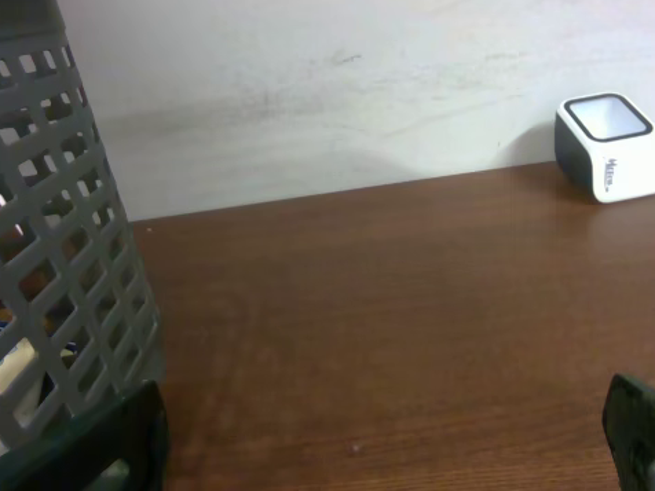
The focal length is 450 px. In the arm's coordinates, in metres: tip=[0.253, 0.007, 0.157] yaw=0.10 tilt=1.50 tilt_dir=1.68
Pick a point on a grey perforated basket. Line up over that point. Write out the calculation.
Grey perforated basket: at (43, 257)
Spot straight below the gripper: below the image
Error right in the image ~ -0.188 m
Error up in the image ~ 0.133 m
Image right, in the arm's axes = (cos(yaw), sin(yaw)) = (cos(0.10), sin(0.10)) = (0.995, 0.100)
Image up, in the arm's axes = (-sin(yaw), cos(yaw)) = (-0.100, 0.995)
Move = error right * image right + error up * image up = -0.188 * (0.995, 0.100) + 0.133 * (-0.100, 0.995) = (-0.200, 0.114) m
New position = tip + move = (0.253, 0.007) + (-0.200, 0.114) = (0.053, 0.121) m
Distance to move = sqrt((-0.200)**2 + 0.114**2) = 0.230 m
Lined up before the move (within 0.02 m)? 0.230 >= 0.02, so no
